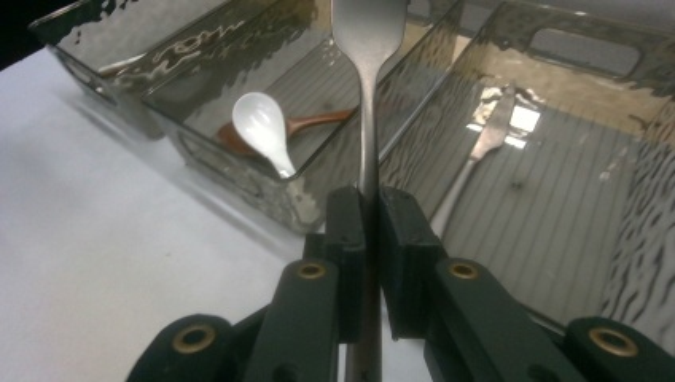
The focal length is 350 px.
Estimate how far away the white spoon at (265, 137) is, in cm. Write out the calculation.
Actual span ≈ 3.8 cm
Opposite edges: (255, 148), (284, 118)
Apparent span = √((284 - 255)² + (148 - 118)²) = 42 px
Distance = focal length · actual span / apparent span = 350 · 3.8 / 42 = 31.7 cm
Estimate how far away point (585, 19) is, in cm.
27.8
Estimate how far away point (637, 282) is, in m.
0.190
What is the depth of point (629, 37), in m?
0.269
